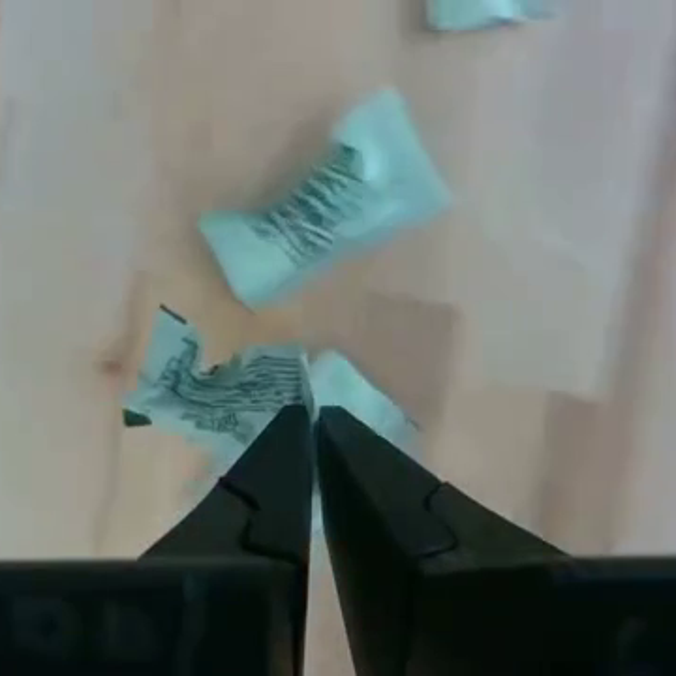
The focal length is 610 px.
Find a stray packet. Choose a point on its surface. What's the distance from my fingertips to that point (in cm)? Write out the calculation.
Where the fingertips would meet: pixel (328, 439), depth ≈ 10.9 cm
Stray packet: pixel (370, 194), depth ≈ 16.1 cm
Forward = object depth − fingertip depth = 16.1 − 10.9 = 5.2 cm
Right of the fingertips ≈ 1.6 cm
Down from the fingertips ≈ -5.5 cm
Distance = √(forward² + right² + down²) = √(5.2² + 1.6² + (-5.5)²) = 7.7 cm
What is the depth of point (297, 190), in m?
0.160
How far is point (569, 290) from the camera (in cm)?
16.5
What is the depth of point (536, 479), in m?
0.172
